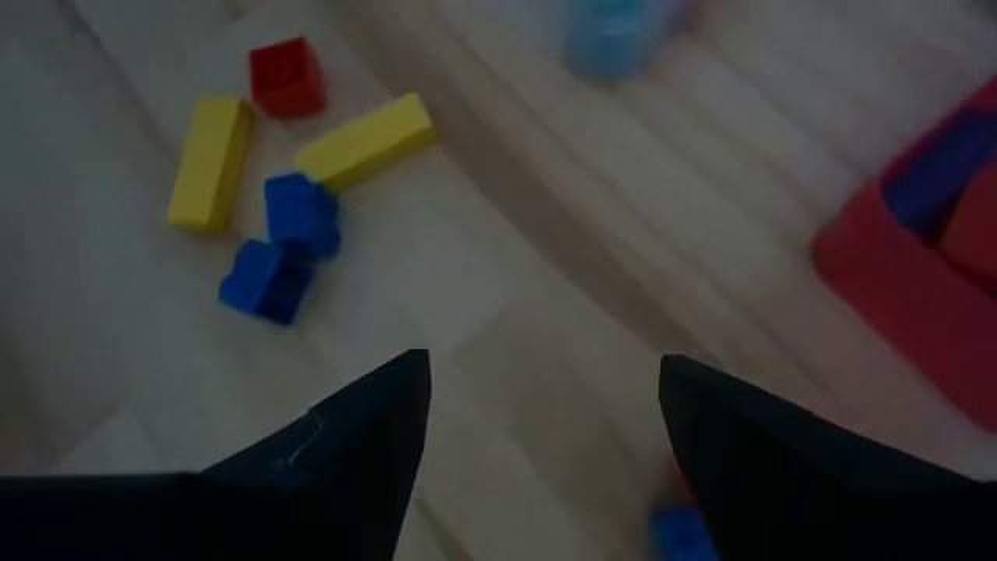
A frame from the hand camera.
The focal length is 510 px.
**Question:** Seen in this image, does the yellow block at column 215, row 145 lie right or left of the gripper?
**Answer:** Left

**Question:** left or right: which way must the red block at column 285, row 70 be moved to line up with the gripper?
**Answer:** Right

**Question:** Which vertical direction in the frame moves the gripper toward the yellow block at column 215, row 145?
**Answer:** Up

